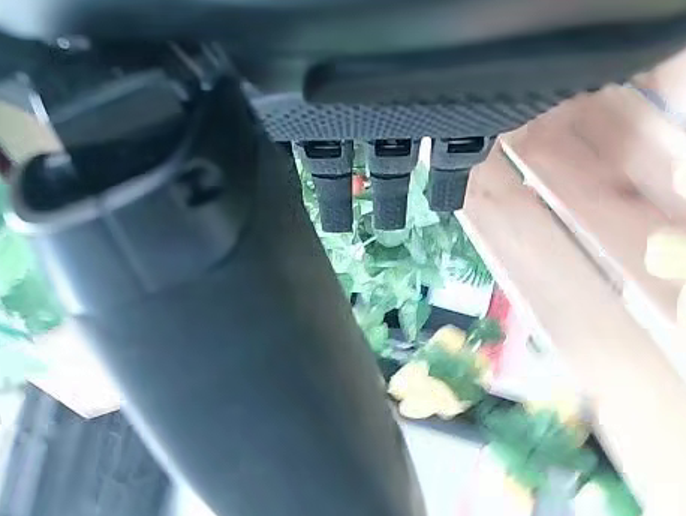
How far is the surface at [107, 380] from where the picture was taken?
~6.9 cm
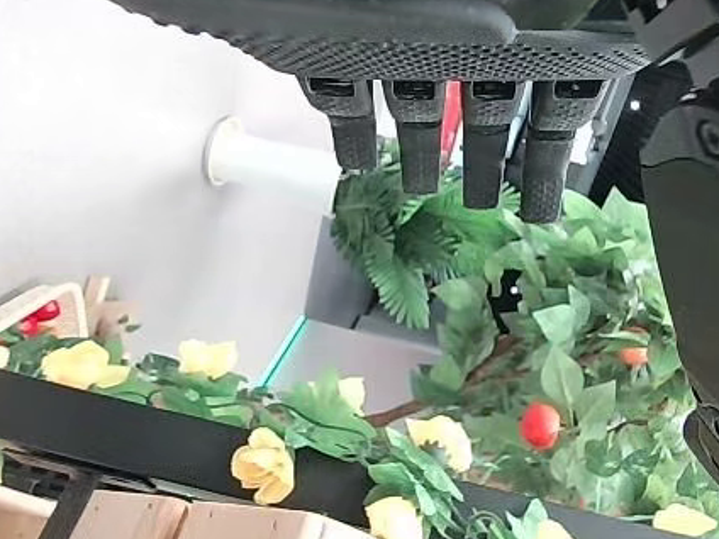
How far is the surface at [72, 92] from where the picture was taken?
~119.2 cm
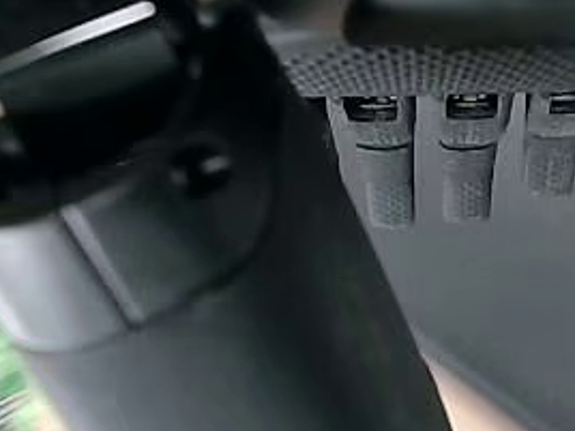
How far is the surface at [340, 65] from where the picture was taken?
~8.6 cm
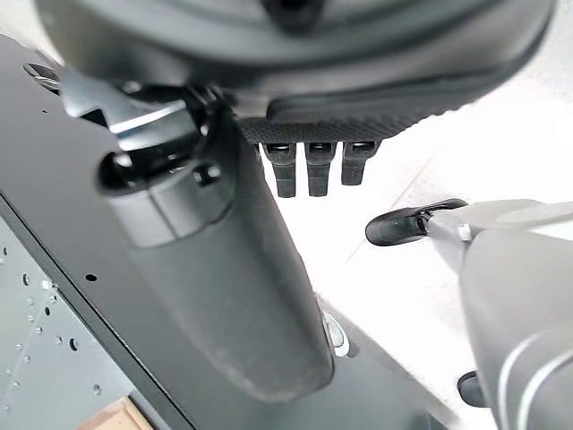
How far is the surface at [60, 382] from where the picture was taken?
~24.3 cm
